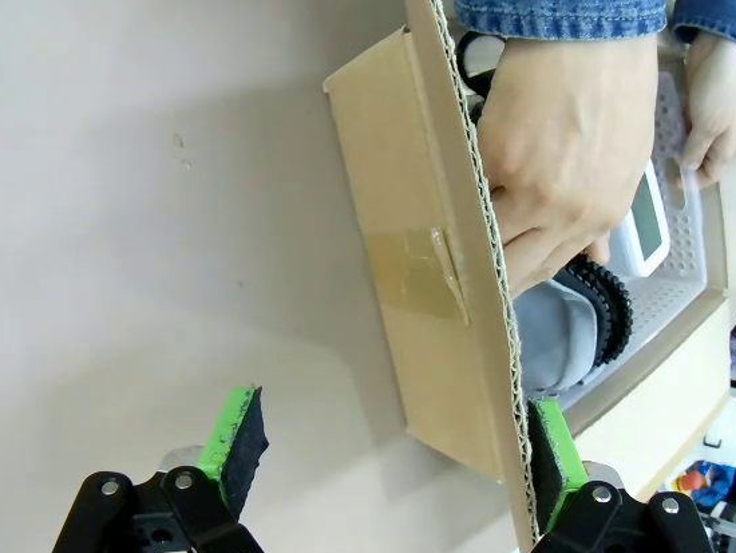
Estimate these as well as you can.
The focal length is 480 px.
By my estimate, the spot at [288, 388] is 0.293 m from the camera.
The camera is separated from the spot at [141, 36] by 0.255 m.
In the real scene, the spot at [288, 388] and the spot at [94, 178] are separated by 0.173 m, point to point.
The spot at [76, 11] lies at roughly 0.234 m from the camera.
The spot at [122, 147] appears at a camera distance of 0.250 m.
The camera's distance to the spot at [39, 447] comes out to 0.216 m.
